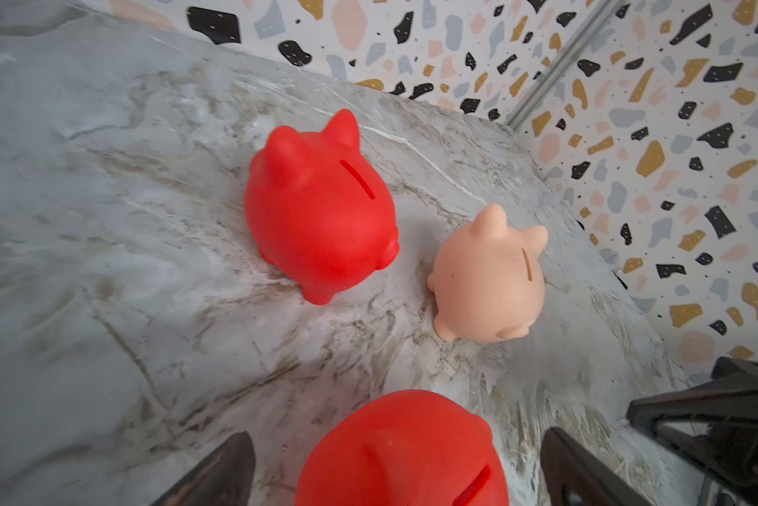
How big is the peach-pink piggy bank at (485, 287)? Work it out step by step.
Physical span ≈ 11.8 cm
Endpoints: (482, 343), (490, 205)
Span in pixels = sqrt((490 - 482)^2 + (343 - 205)^2) = 138 px
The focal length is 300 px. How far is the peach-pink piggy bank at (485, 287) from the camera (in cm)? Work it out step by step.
Distance from the camera = focal length * physical span / span in pixels = 300 * 11.8 / 138 = 25.7 cm
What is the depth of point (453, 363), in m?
0.298
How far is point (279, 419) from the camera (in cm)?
20.2
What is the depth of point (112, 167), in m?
0.227
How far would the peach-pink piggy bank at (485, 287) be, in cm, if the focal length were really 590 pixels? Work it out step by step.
Distance from the camera = focal length * physical span / span in pixels = 590 * 11.8 / 138 = 50.4 cm
